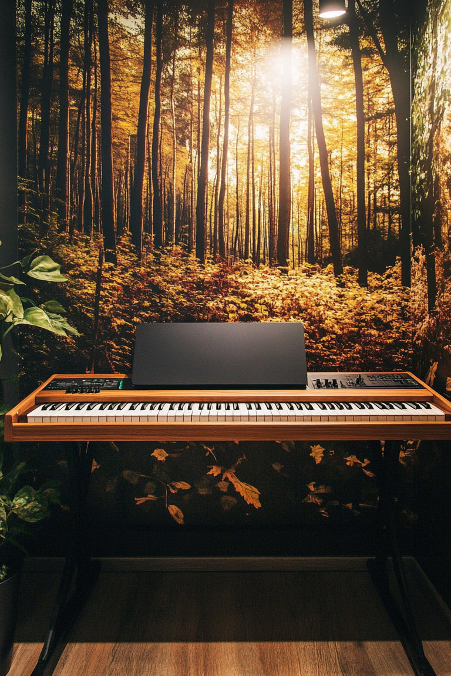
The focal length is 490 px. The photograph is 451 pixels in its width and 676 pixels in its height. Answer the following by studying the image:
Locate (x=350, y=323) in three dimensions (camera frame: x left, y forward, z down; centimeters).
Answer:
(-63, 247, -8)

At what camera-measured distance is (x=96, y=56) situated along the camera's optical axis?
2355 millimetres

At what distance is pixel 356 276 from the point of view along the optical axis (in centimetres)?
246

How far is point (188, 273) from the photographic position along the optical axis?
2.45 m

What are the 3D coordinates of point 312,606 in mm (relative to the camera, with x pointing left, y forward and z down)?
(-390, 2217, 1205)

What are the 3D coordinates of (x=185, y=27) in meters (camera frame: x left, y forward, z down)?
(0.20, 2.35, -1.53)

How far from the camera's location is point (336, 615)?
2.16 m

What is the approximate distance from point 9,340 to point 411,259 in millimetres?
2030

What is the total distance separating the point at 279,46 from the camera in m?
2.35

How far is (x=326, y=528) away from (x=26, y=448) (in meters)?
1.57

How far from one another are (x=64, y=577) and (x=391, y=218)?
2227 mm

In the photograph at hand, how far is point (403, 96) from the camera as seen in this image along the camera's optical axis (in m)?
2.40

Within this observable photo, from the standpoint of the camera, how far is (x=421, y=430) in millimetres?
1857

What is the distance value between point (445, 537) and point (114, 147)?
2385 millimetres

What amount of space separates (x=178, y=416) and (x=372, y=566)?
52.0 inches

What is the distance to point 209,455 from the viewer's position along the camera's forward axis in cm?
247

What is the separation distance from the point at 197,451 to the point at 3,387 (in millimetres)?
984

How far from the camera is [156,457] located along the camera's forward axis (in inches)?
97.0
